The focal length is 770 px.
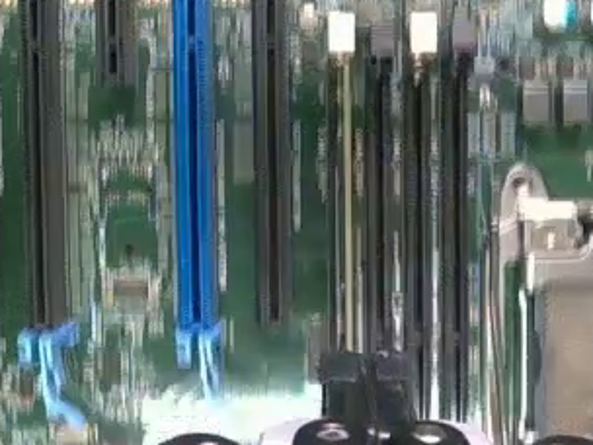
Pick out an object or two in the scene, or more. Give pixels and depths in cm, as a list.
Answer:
- ram (379, 272): 20.9 cm

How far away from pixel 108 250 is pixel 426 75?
0.322 ft

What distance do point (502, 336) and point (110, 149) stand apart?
11.8 cm

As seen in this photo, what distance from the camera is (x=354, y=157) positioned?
206mm

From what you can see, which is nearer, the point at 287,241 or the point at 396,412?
the point at 396,412

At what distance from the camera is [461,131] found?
20.4 centimetres

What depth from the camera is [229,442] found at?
10.8cm

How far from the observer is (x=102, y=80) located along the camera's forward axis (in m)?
0.197

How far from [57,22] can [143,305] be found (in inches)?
3.16

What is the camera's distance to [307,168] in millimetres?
207

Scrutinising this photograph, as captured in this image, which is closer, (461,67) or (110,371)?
(461,67)

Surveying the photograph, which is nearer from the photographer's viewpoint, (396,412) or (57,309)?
(396,412)

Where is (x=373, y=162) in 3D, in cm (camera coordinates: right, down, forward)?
(2.1, -1.6, 20.6)

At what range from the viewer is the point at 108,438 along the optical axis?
21.9 cm

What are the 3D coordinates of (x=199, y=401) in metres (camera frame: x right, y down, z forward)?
(-0.026, 0.049, 0.217)

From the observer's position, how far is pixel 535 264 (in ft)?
0.675

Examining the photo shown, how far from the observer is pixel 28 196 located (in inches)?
8.21

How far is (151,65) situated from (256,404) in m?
0.097
